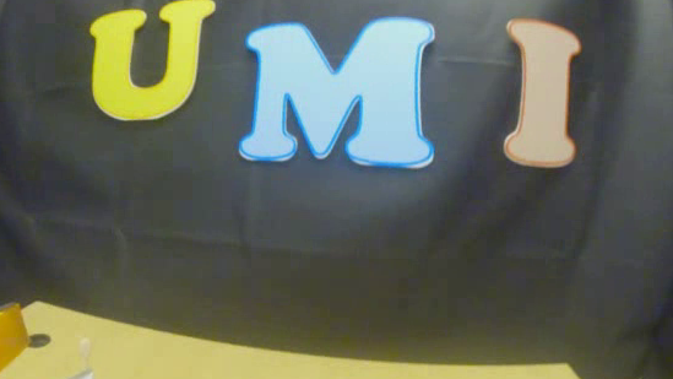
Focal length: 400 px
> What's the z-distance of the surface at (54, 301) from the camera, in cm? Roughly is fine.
81 centimeters
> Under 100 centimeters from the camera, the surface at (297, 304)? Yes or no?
yes
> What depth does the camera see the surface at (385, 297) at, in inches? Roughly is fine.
26 inches
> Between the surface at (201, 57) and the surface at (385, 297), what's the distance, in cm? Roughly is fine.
62 centimeters
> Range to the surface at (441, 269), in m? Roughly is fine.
0.64 meters
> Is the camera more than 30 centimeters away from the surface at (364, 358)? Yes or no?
yes
